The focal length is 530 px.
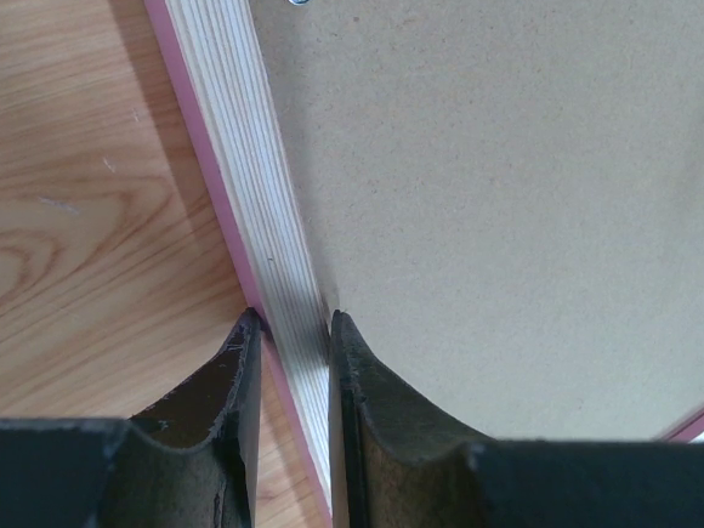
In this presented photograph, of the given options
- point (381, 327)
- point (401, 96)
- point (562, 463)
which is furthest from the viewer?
point (381, 327)

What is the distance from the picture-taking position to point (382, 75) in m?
0.138

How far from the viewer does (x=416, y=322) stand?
0.187 meters

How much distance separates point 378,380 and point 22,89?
0.297 ft

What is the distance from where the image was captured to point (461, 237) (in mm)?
179

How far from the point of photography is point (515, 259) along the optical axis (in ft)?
0.649

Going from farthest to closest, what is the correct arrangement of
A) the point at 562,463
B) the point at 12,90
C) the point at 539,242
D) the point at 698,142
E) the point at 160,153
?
1. the point at 698,142
2. the point at 539,242
3. the point at 160,153
4. the point at 12,90
5. the point at 562,463

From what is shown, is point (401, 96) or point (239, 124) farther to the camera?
point (401, 96)

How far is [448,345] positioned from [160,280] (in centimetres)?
11.3

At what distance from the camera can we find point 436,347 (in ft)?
0.653

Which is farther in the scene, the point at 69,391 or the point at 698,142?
the point at 698,142

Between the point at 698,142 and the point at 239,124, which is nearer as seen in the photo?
the point at 239,124

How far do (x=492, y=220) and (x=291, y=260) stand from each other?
0.255ft

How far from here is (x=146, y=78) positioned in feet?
0.363

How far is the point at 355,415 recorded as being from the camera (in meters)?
0.081

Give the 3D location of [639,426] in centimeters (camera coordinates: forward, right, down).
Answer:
(33.0, 17.1, 9.8)

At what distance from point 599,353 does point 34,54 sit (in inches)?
10.19

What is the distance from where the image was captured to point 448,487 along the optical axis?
3.9cm

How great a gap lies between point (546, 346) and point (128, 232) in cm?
18.4

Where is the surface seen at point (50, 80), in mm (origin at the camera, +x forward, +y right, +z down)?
(101, -62, -37)

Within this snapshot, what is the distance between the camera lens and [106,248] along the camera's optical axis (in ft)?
0.400

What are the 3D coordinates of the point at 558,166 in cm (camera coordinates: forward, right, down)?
(18.7, 7.1, -3.3)

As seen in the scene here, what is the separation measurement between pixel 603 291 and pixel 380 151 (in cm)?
14.3
